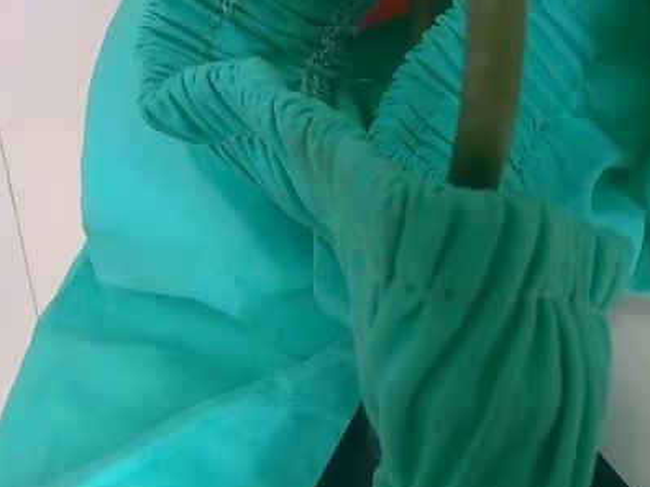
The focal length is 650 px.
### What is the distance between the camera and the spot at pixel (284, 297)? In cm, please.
10.4

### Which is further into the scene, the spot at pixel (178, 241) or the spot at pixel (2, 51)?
spot at pixel (2, 51)

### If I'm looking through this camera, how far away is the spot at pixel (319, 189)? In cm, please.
6.5

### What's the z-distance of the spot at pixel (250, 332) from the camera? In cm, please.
10.9

